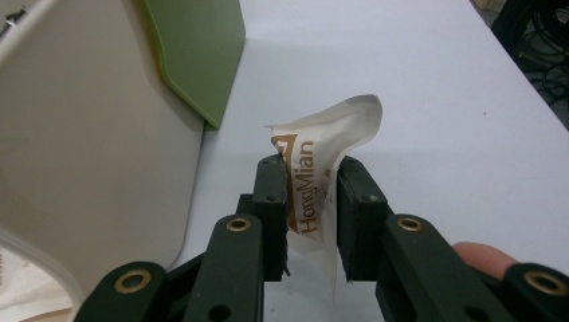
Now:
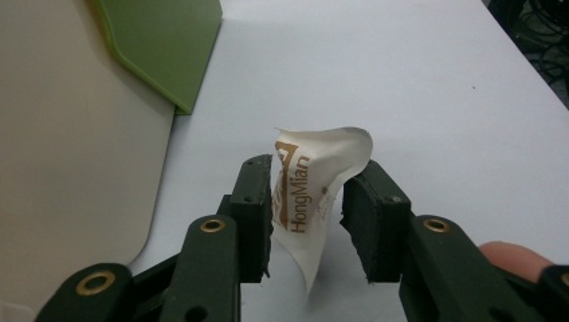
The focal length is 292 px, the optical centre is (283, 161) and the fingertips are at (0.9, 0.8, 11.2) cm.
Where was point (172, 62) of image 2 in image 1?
[206, 81]
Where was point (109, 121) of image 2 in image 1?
[156, 138]
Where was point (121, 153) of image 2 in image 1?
[164, 167]
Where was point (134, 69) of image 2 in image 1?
[178, 90]
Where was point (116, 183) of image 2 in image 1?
[159, 194]
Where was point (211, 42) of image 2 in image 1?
[236, 61]
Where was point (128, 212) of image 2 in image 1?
[167, 221]
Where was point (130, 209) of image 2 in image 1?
[169, 218]
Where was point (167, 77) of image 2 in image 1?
[201, 95]
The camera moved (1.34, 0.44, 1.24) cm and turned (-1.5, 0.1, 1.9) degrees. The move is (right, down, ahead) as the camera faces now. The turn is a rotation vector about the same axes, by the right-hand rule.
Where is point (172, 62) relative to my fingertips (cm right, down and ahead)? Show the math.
Match in image 1: (206, 81)
Lens distortion: small
Corrected for the turn = (206, 81) rotated by (1.5, -0.1, -1.9) degrees = (202, 75)
Parallax in x = 202 − 172 = 30 px
Pixels from centre = 202 − 283 = -81 px
Depth = (focal length × move right − pixels from centre × move ahead) / parallax = (292 × 1.34 − (-81) × 1.24) / 30 = (391.28 − (-100.44)) / 30 = 491.72 / 30 = 16.4 cm
Right of the camera = (x − centre x) × depth / focal length = (172 − 283) × 16.4 / 292 = -6.2 cm
Down from the camera = (y − centre y) × depth / focal length = (62 − 161) × 16.4 / 292 = -5.6 cm
From the fingertips = (right, down, depth) − fingertips = (-6.2, -5.6, 16.4) − (0.9, 0.8, 11.2) = (-7.1, -6.4, 5.2) cm
Would the fingertips close on that exact spot? no
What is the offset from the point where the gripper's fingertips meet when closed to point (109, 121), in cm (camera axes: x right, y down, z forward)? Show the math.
Match in image 1: (156, 138)
Lens distortion: small
Corrected for the turn = (156, 138) rotated by (1.5, -0.1, -1.9) degrees = (154, 135)
Parallax in x = 154 − 109 = 45 px
Pixels from centre = 154 − 283 = -129 px
Depth = (focal length × move right − pixels from centre × move ahead) / parallax = (292 × 1.34 − (-129) × 1.24) / 45 = (391.28 − (-159.96)) / 45 = 551.24 / 45 = 12.2 cm
Right of the camera = (x − centre x) × depth / focal length = (109 − 283) × 12.2 / 292 = -7.3 cm
Down from the camera = (y − centre y) × depth / focal length = (121 − 161) × 12.2 / 292 = -1.7 cm
From the fingertips = (right, down, depth) − fingertips = (-7.3, -1.7, 12.2) − (0.9, 0.8, 11.2) = (-8.2, -2.5, 1.0) cm
Would the fingertips close on that exact spot? no
